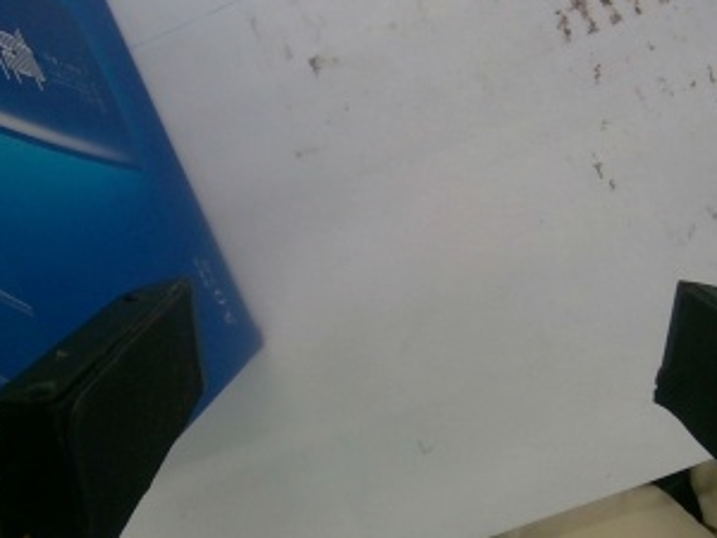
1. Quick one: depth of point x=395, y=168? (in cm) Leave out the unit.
25.0
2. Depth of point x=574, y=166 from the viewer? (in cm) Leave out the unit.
24.5
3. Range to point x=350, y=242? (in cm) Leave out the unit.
25.7
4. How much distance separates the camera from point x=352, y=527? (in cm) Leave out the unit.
27.8
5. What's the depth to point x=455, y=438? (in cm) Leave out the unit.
26.8
